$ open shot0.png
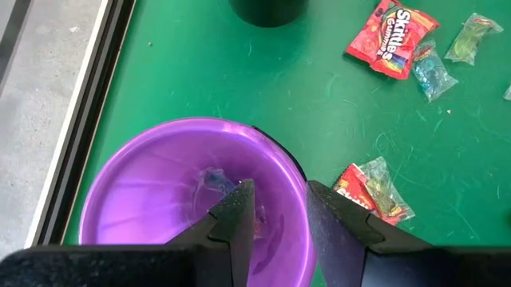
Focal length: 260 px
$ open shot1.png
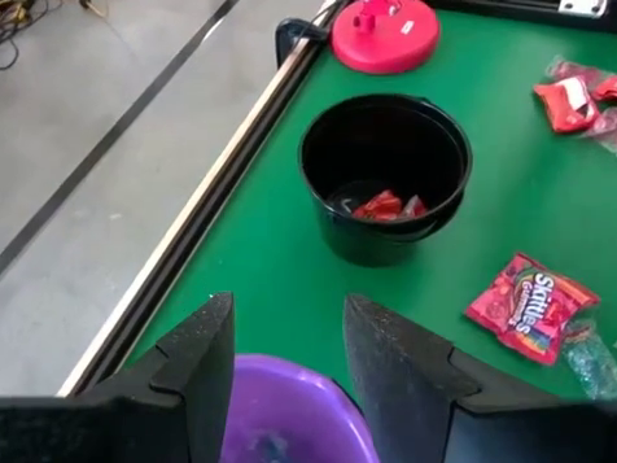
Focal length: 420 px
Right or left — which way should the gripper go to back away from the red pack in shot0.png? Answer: left
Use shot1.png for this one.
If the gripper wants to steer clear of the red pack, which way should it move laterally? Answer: left
